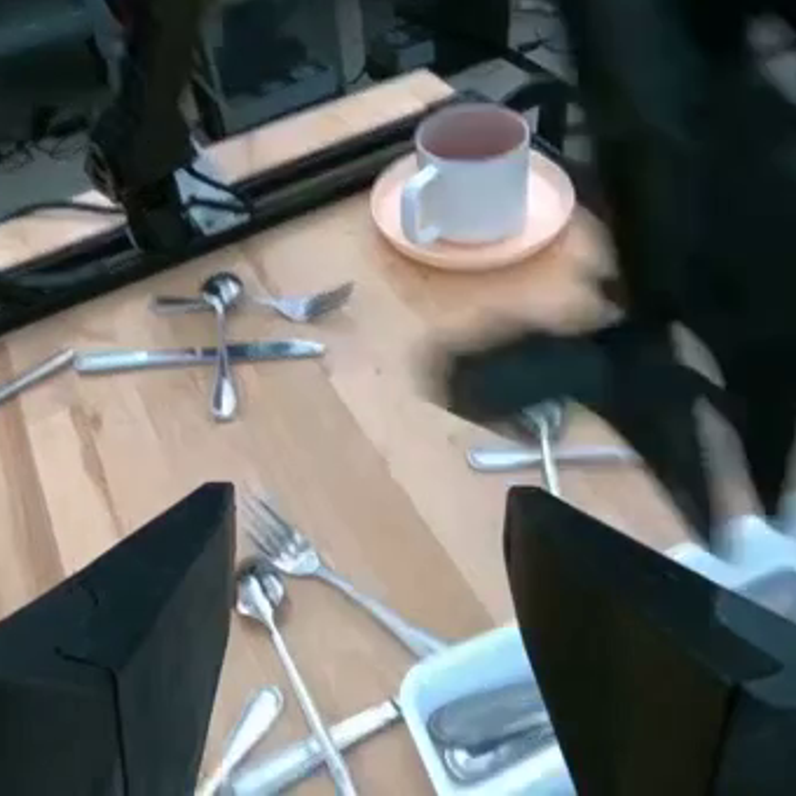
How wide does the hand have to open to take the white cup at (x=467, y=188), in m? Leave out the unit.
0.096
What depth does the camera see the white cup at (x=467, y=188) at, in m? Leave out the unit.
0.635
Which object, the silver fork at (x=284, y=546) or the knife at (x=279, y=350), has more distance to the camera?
knife
